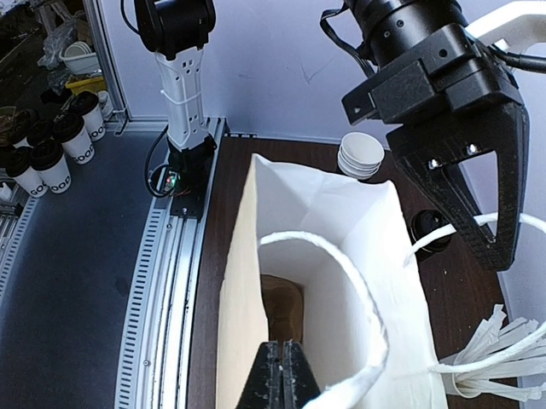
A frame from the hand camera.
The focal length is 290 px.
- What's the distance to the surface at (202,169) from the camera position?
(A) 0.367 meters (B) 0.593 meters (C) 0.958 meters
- (B)
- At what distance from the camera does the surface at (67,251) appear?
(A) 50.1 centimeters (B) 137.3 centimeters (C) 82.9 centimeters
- (A)
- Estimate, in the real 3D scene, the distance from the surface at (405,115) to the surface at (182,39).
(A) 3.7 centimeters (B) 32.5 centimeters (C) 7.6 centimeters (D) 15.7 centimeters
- (B)
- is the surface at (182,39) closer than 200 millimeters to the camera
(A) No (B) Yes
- (A)
